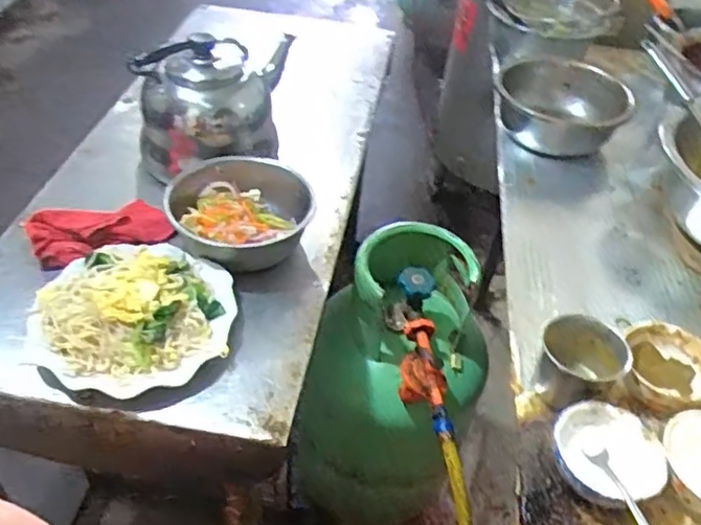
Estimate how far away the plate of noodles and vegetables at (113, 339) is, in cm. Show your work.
Opposite edges: (26, 319), (234, 319)
Real size ≈ 24.8 cm
Size in pixels = 234 - 26 = 208 px
Focal length ≈ 640 px
Distance = focal length × real size / size in pixels = 640 × 24.8 / 208 = 76.3 cm
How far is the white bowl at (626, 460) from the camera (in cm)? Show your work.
Opposite edges: (554, 455), (664, 455)
Real size ≈ 11.5 cm
Size in pixels = 664 - 554 = 110 px
Distance = focal length × real size / size in pixels = 640 × 11.5 / 110 = 66.9 cm
